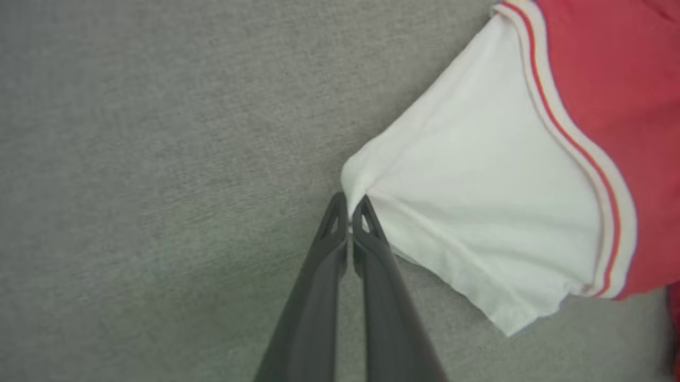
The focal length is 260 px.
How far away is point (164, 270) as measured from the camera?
0.110m

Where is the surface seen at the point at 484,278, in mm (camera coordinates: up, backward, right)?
(-46, -122, 69)

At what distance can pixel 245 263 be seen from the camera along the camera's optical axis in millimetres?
114

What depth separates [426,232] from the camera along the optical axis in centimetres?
11.9

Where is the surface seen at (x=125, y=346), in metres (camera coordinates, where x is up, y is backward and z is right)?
(-0.073, -0.108, -0.094)

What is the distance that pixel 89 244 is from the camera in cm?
10.7

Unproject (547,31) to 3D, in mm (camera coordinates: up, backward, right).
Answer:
(78, -130, 108)

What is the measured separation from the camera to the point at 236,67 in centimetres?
11.6

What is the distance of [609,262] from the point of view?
13.3cm

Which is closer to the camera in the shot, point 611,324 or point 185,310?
point 185,310

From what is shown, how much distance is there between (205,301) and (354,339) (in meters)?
0.069

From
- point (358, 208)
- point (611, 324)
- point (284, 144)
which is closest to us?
point (358, 208)

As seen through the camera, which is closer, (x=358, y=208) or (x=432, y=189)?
(x=358, y=208)

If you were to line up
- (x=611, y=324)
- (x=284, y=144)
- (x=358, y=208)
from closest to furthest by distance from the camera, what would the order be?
(x=358, y=208)
(x=284, y=144)
(x=611, y=324)

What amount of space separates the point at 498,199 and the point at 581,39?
0.101 m

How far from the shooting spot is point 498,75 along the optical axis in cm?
12.8

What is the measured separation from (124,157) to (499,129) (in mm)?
174

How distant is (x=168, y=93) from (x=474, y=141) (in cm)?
14.3

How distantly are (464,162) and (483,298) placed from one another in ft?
0.222

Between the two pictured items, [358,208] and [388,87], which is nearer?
[358,208]

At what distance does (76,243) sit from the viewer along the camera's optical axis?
0.107 m

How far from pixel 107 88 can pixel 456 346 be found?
0.203 m

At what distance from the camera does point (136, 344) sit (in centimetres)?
10.9
